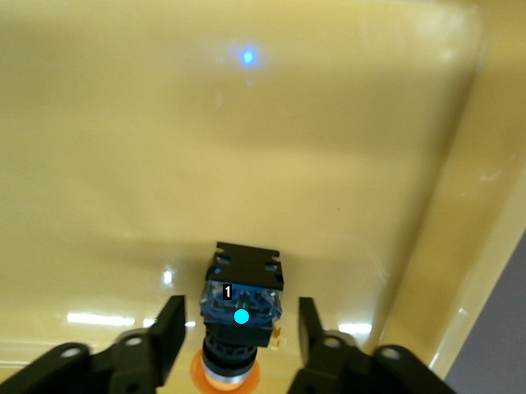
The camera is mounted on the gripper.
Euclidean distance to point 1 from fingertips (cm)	1.8
